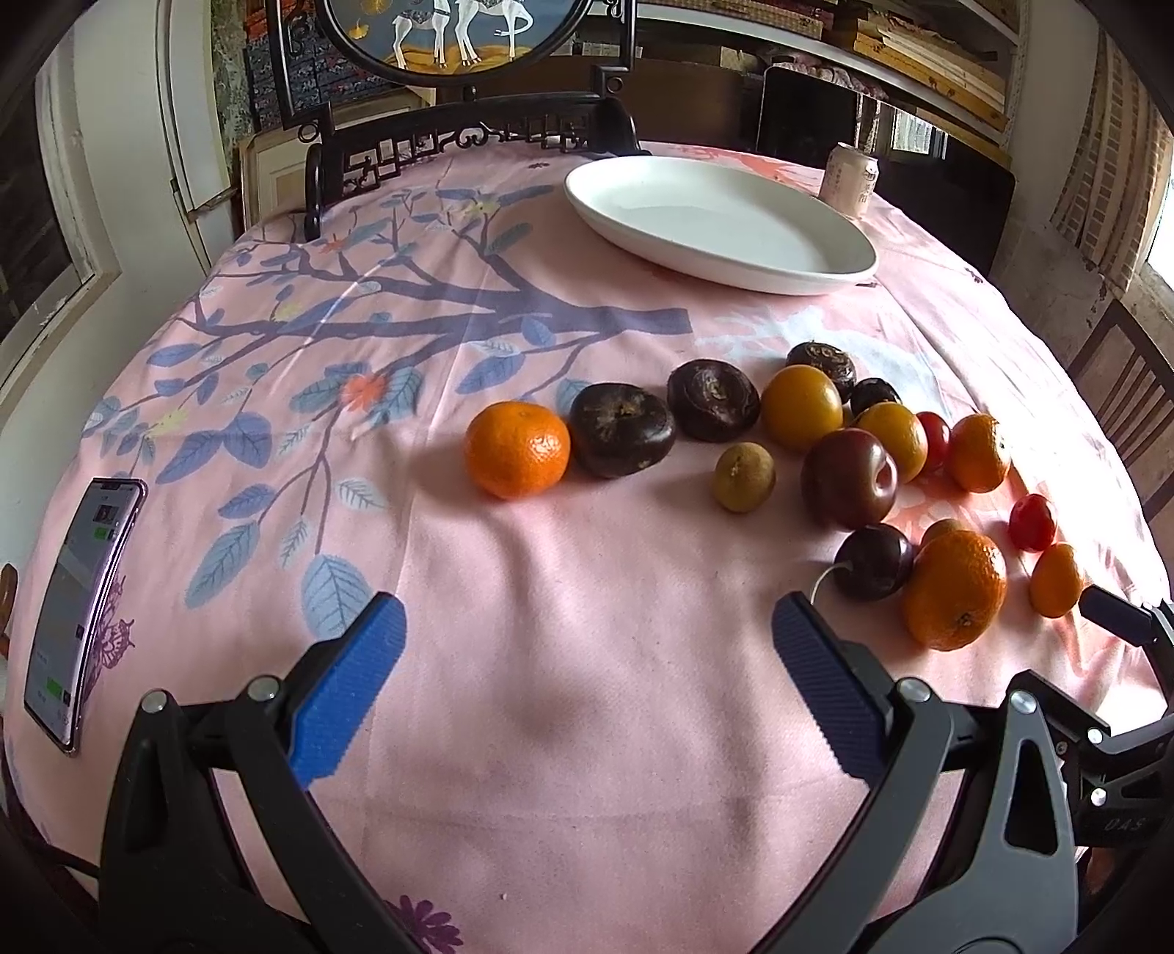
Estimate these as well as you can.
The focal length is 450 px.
Q1. How much distance separates the camera from the white plate at x=706, y=220?
A. 67 centimetres
B. 8 centimetres
C. 34 centimetres
D. 17 centimetres
A1. C

Q2. Depth-wise, the can at x=850, y=180 or the small orange at x=515, y=445: which comes first?
A. the can
B. the small orange
A2. B

Q3. Between the can at x=850, y=180 and the small orange at x=515, y=445, how far is it?
A. 153 centimetres
B. 52 centimetres
C. 262 centimetres
D. 90 centimetres
A3. B

Q4. Quick check: the small orange at x=515, y=445 wider than 2 centimetres?
A. No
B. Yes
A4. B

